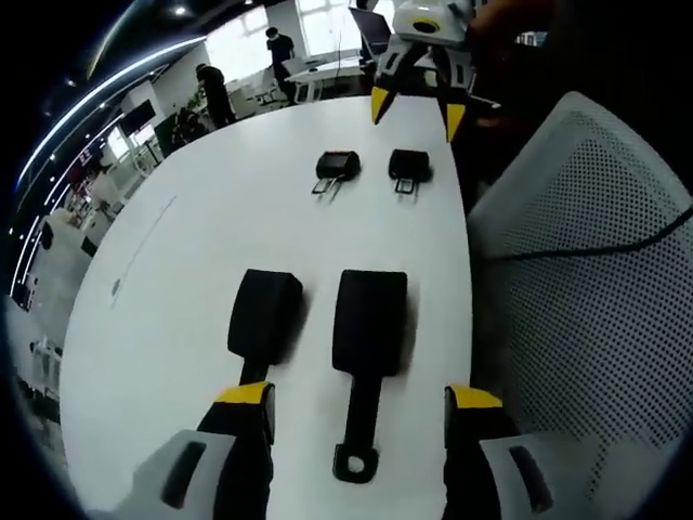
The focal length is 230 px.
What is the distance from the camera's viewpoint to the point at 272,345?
154mm

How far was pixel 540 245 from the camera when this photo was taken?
0.438ft

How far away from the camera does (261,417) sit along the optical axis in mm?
70

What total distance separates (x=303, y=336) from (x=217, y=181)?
1.205ft

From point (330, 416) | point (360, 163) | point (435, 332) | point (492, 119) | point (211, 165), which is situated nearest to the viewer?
point (330, 416)

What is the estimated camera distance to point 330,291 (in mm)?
197

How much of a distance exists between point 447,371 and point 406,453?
6.8 cm

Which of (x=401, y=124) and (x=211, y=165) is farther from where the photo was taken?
(x=211, y=165)

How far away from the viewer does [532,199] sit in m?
0.144

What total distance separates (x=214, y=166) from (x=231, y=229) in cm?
28.1

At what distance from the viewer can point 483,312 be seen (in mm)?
184

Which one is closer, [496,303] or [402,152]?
[496,303]

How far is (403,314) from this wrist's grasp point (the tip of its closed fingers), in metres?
0.054

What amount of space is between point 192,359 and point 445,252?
0.891 ft

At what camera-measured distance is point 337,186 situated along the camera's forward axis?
10.76 inches

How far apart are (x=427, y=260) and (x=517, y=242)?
0.085m

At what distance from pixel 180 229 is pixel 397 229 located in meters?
0.348

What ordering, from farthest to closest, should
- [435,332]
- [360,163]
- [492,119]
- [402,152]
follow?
[492,119] → [360,163] → [402,152] → [435,332]

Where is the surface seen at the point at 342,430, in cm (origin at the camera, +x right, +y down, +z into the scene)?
(-1.0, 11.0, 13.7)

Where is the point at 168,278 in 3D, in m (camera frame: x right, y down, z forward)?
(-0.263, 0.004, 0.241)

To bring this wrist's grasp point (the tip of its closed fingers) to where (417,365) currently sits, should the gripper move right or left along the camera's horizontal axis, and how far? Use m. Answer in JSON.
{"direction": "right", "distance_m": 0.041}

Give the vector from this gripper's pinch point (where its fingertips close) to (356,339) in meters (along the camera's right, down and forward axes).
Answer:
(-0.004, -0.017, 0.031)

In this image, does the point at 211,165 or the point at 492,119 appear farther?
the point at 492,119

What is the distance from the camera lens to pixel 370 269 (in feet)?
0.666

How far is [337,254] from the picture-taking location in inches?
8.54

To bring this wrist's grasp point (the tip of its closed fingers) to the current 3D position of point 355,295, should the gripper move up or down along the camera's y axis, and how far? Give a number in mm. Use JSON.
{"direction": "up", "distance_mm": 45}

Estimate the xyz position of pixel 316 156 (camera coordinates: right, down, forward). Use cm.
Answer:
(-6.4, -19.0, 32.7)
